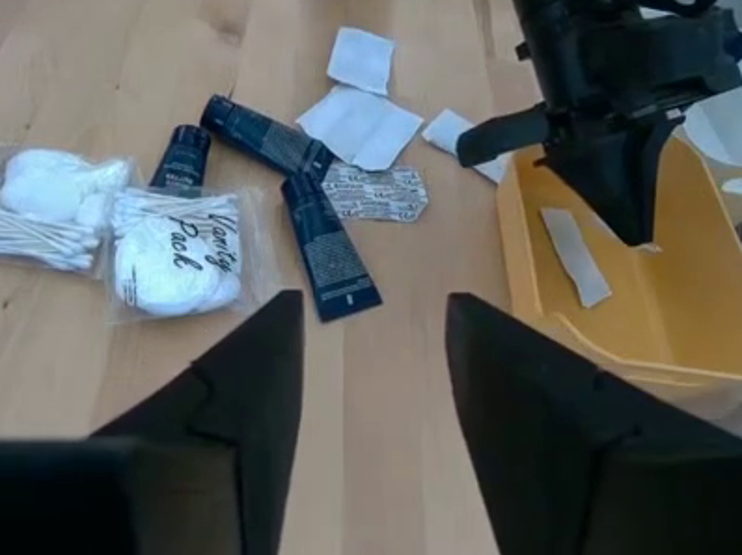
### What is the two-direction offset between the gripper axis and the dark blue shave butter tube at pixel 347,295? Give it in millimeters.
Move 4 mm right and 134 mm down.

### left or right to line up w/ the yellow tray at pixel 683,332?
Hmm, right.

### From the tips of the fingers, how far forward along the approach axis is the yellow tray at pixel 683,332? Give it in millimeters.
271 mm ahead.

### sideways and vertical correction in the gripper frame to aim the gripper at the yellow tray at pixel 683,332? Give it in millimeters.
The gripper should go 240 mm right and 169 mm down.

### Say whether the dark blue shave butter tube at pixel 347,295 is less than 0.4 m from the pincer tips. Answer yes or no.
Yes.

